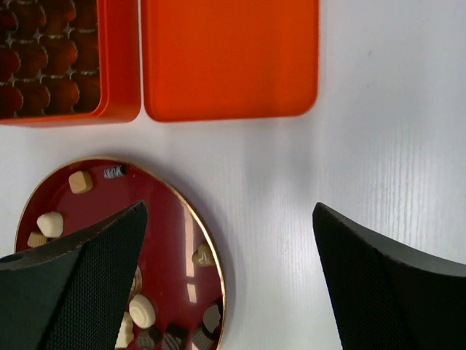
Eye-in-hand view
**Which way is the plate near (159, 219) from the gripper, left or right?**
left

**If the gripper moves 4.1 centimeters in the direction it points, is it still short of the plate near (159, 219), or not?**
yes

